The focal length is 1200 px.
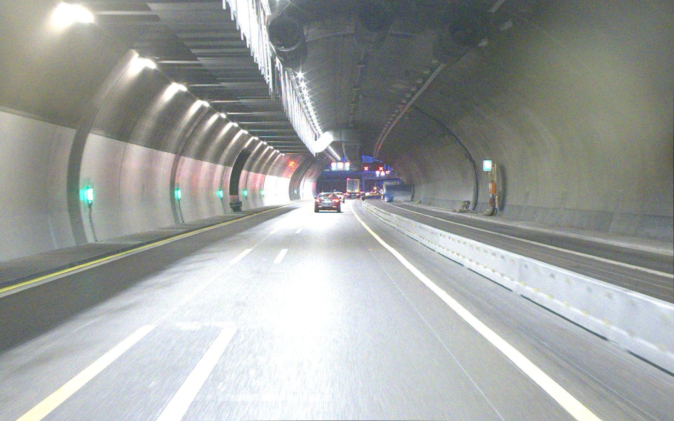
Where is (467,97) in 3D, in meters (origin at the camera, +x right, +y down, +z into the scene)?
(7.20, -5.90, 65.51)

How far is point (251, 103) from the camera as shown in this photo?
5033 cm

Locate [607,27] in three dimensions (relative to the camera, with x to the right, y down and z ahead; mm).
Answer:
(7682, -5003, 33853)

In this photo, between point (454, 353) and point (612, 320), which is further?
point (612, 320)

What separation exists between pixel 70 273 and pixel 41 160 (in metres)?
5.89

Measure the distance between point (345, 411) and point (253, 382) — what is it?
1395 mm

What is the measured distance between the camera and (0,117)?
23.0m

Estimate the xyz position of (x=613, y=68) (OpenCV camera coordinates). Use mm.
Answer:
(8615, -4234, 37215)

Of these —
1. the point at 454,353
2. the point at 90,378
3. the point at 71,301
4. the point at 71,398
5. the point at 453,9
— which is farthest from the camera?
the point at 453,9

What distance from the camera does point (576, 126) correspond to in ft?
158

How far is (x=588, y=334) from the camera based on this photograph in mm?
13067

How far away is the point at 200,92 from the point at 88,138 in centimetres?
1333

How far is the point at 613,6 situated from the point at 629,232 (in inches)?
451

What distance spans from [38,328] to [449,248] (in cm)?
1675

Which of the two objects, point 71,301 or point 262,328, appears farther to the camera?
point 71,301

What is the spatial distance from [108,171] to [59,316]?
2069cm

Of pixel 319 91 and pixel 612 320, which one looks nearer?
pixel 612 320

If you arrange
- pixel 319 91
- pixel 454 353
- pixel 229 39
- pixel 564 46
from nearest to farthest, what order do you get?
pixel 454 353
pixel 229 39
pixel 564 46
pixel 319 91

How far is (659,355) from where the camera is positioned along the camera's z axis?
1030 centimetres

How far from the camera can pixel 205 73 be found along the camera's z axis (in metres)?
36.8

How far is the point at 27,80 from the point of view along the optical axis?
23.7 m

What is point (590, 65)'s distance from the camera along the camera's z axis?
3876 cm

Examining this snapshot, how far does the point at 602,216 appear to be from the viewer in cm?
4569
